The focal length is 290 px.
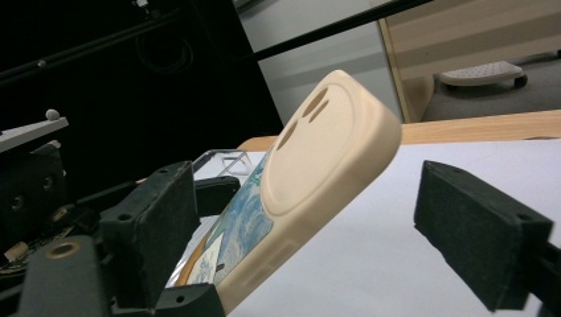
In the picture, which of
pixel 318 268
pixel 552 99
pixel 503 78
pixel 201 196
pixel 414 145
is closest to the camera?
pixel 201 196

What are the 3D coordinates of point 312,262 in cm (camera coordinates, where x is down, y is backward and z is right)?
(10.3, -28.3, 3.3)

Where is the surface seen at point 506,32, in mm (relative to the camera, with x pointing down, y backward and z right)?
(-473, -1073, 850)

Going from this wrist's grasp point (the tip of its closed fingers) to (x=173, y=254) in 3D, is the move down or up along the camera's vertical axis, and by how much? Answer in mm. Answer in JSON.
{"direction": "down", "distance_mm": 23}

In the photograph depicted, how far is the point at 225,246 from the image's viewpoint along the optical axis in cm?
12.3

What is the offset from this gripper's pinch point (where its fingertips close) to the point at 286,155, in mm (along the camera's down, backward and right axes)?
(-8, -14, -6)

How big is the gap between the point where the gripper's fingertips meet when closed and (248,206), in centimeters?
3.1

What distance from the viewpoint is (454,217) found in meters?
0.07

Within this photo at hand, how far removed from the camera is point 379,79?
55.37 inches

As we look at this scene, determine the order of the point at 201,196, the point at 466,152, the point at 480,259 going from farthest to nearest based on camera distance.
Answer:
the point at 466,152, the point at 201,196, the point at 480,259

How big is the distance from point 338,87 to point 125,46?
4.698ft

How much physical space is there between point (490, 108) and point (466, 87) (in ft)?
1.06

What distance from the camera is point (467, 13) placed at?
1094 mm

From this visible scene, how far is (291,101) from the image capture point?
5.816ft

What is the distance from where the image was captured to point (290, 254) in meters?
0.10

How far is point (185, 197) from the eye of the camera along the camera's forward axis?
0.310 feet

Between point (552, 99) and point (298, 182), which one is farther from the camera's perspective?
point (552, 99)

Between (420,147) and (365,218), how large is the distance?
0.13 m

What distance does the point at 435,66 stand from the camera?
4.169ft

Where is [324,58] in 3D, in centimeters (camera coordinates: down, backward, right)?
(-51.8, -149.5, 23.4)

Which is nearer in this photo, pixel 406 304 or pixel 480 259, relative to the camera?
pixel 480 259

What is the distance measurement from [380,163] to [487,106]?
1.75 meters

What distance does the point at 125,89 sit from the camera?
50.06 inches

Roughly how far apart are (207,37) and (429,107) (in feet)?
4.30

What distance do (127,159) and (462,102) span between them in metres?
1.76

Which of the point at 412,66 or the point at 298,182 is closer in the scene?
the point at 298,182

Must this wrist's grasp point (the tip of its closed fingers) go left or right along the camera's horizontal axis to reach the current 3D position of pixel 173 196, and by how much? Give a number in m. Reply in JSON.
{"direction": "left", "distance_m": 0.040}
